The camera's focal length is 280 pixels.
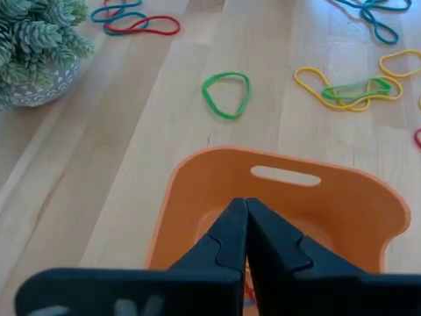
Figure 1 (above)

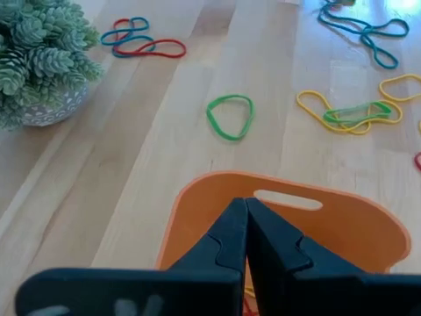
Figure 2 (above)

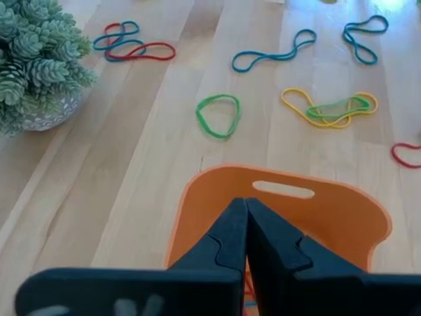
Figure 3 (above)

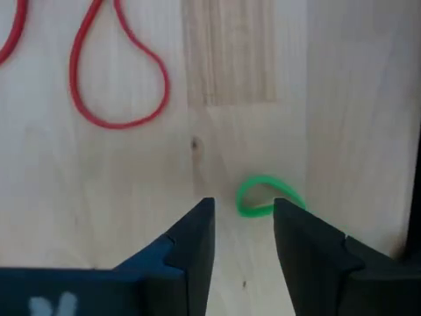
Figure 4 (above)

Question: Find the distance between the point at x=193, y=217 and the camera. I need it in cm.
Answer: 8.6 centimeters

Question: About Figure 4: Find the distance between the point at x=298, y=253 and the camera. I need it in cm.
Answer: 8.0 centimeters

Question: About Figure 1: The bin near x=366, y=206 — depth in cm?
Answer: 19.0 centimeters

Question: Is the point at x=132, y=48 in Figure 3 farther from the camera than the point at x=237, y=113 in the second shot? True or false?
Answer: True

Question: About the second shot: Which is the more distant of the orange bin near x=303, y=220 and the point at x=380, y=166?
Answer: The point at x=380, y=166

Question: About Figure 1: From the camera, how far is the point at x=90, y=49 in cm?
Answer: 25.2 centimeters

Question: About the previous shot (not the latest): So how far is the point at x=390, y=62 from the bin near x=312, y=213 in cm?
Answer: 28.3 centimeters

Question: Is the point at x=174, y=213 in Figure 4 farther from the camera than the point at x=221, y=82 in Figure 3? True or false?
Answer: False

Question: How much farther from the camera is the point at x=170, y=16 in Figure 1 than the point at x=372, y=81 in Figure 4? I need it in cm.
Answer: 25.7 centimeters

